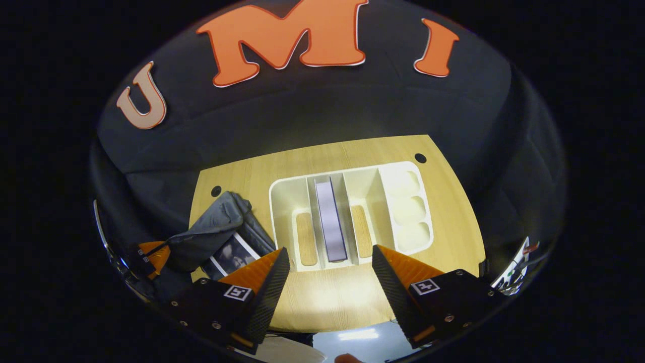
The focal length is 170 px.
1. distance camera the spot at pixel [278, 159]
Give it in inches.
23.9 inches
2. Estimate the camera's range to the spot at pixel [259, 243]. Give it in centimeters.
41.6 centimeters
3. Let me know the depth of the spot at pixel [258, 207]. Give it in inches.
19.9 inches
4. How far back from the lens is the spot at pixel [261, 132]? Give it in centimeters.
45.9 centimeters
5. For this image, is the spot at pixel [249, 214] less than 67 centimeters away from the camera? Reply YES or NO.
YES
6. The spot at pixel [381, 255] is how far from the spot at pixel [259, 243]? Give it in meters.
0.397 meters
